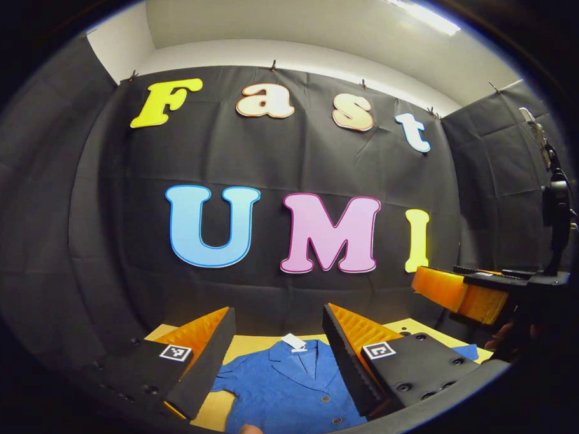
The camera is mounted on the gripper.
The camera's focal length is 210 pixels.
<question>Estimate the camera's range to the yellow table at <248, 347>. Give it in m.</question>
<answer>0.558 m</answer>
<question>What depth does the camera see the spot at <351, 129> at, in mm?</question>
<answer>749 mm</answer>
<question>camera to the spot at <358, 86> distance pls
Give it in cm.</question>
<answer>79.1 cm</answer>
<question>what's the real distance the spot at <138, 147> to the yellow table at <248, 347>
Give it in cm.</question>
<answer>99.6 cm</answer>
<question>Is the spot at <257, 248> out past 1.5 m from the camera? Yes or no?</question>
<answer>No</answer>
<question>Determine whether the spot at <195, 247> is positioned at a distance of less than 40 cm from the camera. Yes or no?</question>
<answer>No</answer>
